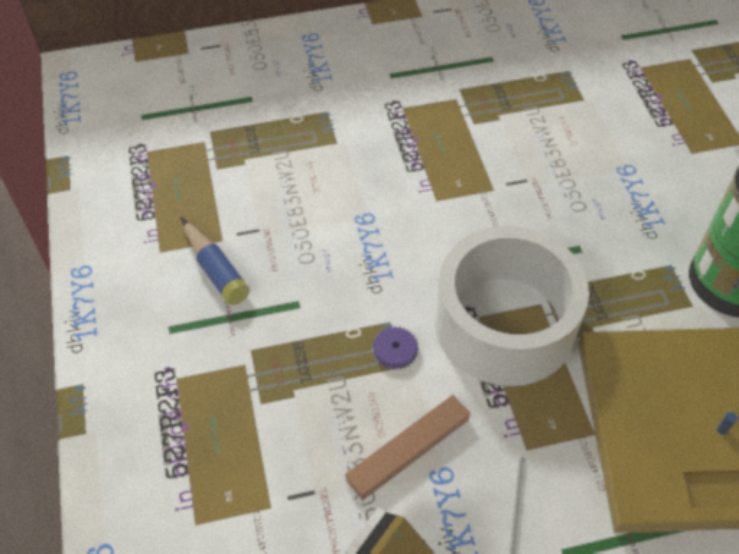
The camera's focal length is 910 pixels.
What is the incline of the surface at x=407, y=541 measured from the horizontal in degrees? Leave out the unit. 45
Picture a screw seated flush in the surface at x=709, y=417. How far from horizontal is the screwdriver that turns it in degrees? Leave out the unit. 89
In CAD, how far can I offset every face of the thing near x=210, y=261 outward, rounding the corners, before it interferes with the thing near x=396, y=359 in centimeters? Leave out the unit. 9
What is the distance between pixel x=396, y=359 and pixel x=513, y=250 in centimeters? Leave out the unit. 11
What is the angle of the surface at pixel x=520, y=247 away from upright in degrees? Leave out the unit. 0
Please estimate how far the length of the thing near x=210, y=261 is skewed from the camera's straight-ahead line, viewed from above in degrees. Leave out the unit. 34
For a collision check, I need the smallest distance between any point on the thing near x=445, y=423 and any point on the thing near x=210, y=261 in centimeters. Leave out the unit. 15
